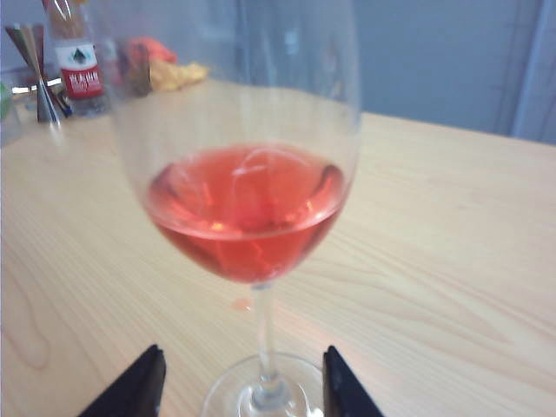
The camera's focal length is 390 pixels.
Check: pixel (440, 83) nearer than 110 centimetres to camera?
Answer:
No.
distance camera pixel (314, 259)
Report lengths in centimeters. Roughly is fine. Say it as you would aloud.
Answer:
Thirty-four centimetres.
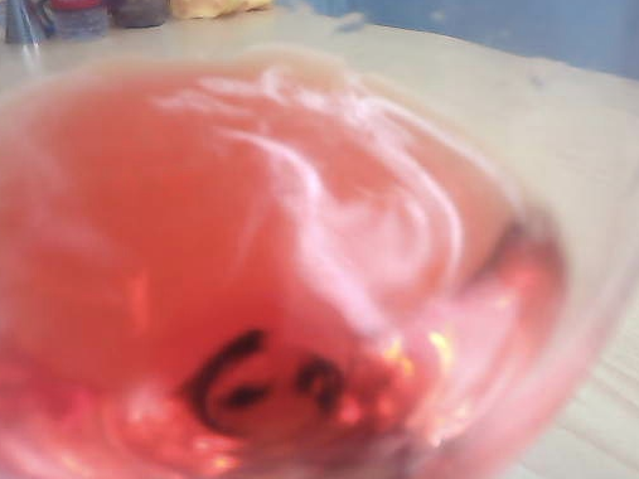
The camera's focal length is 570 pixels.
Check: pixel (592, 401) nearer than 29 centimetres to camera?
Answer:
Yes.
distance camera pixel (514, 472)
Report lengths in centimeters. Roughly is fine. Say it as you would aloud.
Answer:
Nineteen centimetres.
